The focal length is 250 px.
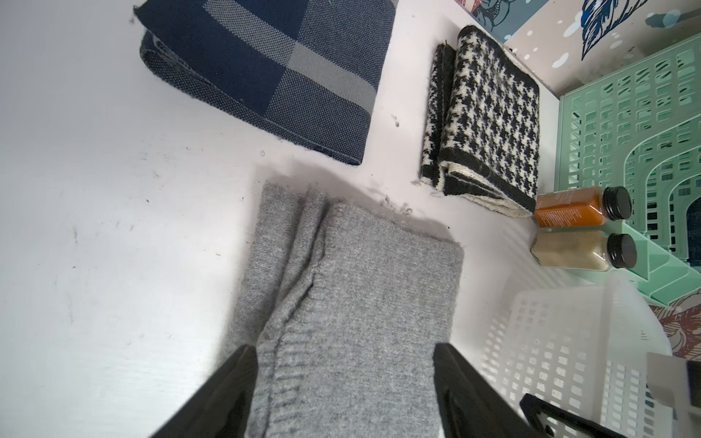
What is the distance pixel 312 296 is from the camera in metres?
0.20

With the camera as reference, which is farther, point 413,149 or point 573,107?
point 573,107

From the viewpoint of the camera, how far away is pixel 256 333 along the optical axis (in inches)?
8.04

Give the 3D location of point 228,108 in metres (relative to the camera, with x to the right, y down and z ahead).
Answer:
(-0.114, -0.095, 0.236)

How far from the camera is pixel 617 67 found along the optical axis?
469mm

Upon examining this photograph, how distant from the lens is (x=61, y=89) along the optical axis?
0.19 m

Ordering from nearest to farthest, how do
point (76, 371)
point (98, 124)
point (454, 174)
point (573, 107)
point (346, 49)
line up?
point (76, 371)
point (98, 124)
point (346, 49)
point (454, 174)
point (573, 107)

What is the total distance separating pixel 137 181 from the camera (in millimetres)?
204

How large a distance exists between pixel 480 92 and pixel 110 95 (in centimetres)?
39.0

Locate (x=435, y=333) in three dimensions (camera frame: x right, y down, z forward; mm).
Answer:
(92, 116, 254)

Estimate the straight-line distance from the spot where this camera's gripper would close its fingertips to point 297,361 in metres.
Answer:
0.12

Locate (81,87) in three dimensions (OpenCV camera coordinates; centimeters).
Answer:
(-21.3, -9.5, 19.6)

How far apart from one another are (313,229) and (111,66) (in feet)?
0.69

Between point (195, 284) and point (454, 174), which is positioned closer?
point (195, 284)

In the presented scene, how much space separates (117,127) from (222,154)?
79mm

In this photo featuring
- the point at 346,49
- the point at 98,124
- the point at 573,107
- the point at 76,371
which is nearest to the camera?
the point at 76,371

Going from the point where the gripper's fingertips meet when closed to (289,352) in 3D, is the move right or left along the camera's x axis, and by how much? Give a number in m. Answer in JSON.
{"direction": "left", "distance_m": 0.045}

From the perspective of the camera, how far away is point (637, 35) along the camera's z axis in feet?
1.38

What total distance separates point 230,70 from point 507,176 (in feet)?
1.13

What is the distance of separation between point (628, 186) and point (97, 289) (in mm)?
710

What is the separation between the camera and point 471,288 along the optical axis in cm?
34.2

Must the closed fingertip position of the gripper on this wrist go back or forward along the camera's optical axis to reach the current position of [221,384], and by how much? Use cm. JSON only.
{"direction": "back", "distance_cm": 2.4}

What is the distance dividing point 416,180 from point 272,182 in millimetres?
183

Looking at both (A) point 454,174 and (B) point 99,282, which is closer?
(B) point 99,282

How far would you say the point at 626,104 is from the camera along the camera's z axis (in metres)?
0.40

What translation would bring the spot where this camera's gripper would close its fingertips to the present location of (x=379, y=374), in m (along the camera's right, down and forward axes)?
(0.030, 0.087, 0.130)

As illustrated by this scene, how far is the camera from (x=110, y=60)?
0.21m
